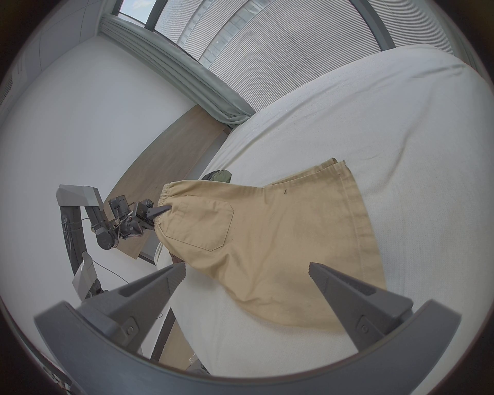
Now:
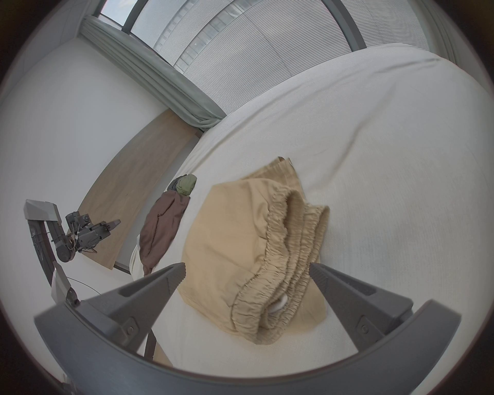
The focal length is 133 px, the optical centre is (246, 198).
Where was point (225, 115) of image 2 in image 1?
[254, 112]
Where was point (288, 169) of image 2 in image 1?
[344, 171]
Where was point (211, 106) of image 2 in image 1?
[240, 103]
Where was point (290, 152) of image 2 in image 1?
[341, 154]
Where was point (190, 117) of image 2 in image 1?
[219, 114]
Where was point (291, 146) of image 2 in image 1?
[340, 147]
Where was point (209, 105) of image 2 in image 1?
[238, 101]
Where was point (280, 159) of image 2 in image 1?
[334, 160]
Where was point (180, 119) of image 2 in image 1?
[209, 115]
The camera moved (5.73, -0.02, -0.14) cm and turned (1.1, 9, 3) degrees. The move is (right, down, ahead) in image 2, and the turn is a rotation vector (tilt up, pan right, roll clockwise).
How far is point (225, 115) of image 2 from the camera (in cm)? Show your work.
Match in image 1: (254, 112)
Lens distortion: too large to triangulate
Estimated depth ≈ 120.3 cm
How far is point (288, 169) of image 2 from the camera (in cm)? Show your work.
Match in image 1: (344, 171)
Lens distortion: too large to triangulate
Estimated depth ≈ 21.4 cm
